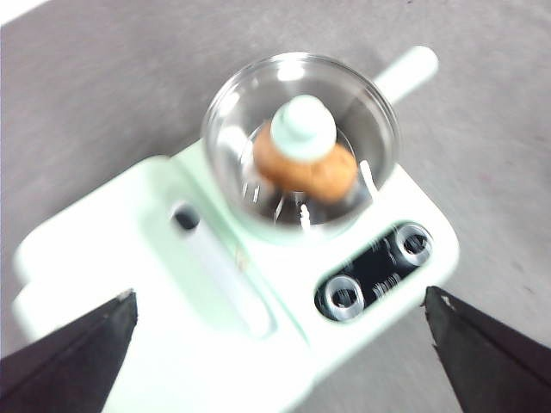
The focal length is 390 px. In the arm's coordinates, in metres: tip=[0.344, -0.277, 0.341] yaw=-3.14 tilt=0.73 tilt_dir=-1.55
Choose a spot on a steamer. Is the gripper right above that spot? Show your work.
Steamer: at (379, 120)
Spot straight below the gripper: (288, 336)
Error right in the picture ≈ 0.075 m
Error up in the picture ≈ 0.161 m
Picture right, in the arm's axes = (cos(yaw), sin(yaw)) = (cos(-3.14), sin(-3.14)) = (-1.000, -0.002)
Picture up, in the arm's axes = (-sin(yaw), cos(yaw)) = (0.002, -1.000)
Move = error right × picture right + error up × picture up = 0.075 × (-1.000, -0.002) + 0.161 × (0.002, -1.000) = (-0.075, -0.161) m
New position = tip + move = (0.344, -0.277) + (-0.075, -0.161) = (0.269, -0.438) m
Distance to move = √((-0.075)² + (-0.161)²) = 0.178 m
Lined up (within 0.02 m)? 0.178 ≥ 0.02, so no
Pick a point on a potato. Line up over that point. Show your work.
Potato: at (323, 176)
Spot straight below the gripper: (288, 336)
Error right in the picture ≈ 0.030 m
Error up in the picture ≈ 0.121 m
Picture right, in the arm's axes = (cos(yaw), sin(yaw)) = (cos(-3.14), sin(-3.14)) = (-1.000, -0.002)
Picture up, in the arm's axes = (-sin(yaw), cos(yaw)) = (0.002, -1.000)
Move = error right × picture right + error up × picture up = 0.030 × (-1.000, -0.002) + 0.121 × (0.002, -1.000) = (-0.030, -0.121) m
New position = tip + move = (0.344, -0.277) + (-0.030, -0.121) = (0.314, -0.398) m
Distance to move = √((-0.030)² + (-0.121)²) = 0.125 m
Lined up already (within 0.02 m)? 0.125 ≥ 0.02, so no
